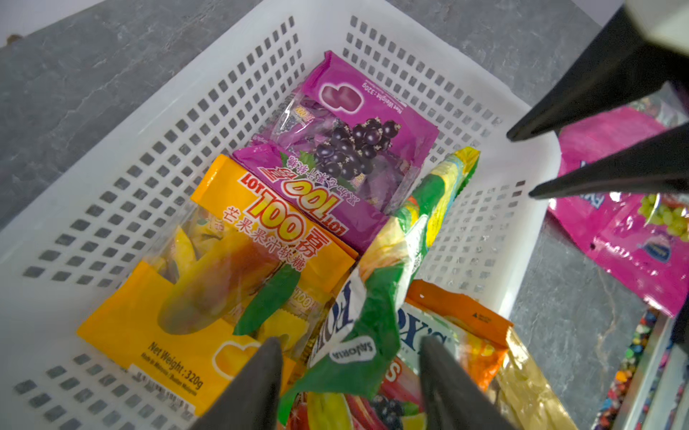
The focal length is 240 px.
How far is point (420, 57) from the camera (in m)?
0.212
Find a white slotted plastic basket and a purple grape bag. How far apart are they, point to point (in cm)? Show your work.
White slotted plastic basket: pixel (80, 238), depth ≈ 15.1 cm
Purple grape bag: pixel (341, 153), depth ≈ 21.1 cm
Offset across the image ≈ 17.4 cm
Depth offset = 21.1 − 15.1 = 6.0 cm
Distance = √(offset across the image² + depth offset²) = √(17.4² + 6.0²) = 18.4 cm
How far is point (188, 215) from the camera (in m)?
0.179
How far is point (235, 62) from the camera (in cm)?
18.7
